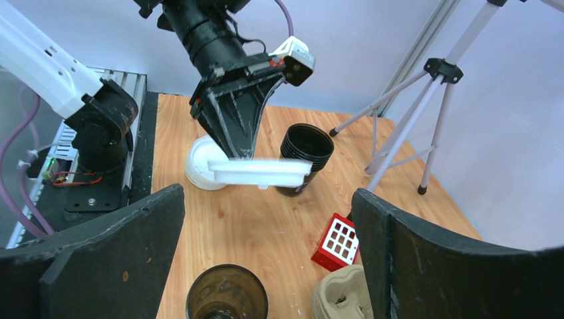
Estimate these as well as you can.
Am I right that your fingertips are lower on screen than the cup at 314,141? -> yes
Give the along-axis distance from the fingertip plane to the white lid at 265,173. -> 64 mm
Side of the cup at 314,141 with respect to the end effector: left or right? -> right
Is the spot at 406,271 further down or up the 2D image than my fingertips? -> down
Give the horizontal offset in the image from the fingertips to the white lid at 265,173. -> left 6 mm
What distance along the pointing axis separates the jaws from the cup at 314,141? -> 286 mm
